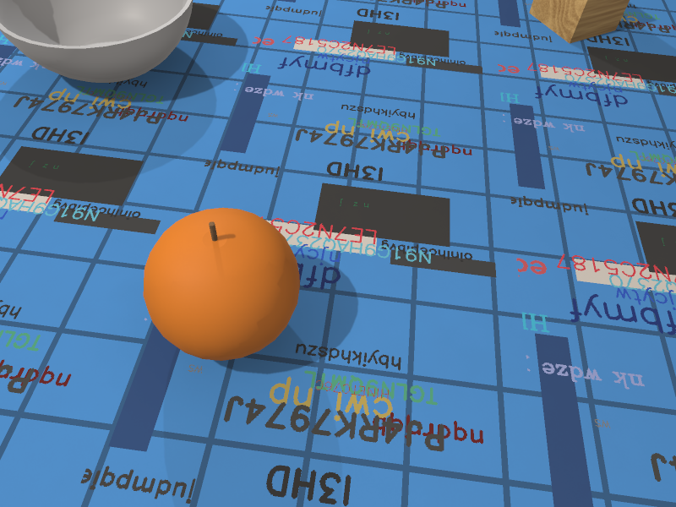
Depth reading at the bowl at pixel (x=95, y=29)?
~0.451 metres.
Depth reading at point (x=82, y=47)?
~0.356 metres.
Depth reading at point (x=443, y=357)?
~0.291 metres.
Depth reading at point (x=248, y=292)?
~0.239 metres.
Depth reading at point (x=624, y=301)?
~0.319 metres.
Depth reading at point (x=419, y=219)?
~0.349 metres.
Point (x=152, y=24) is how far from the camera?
~0.451 metres.
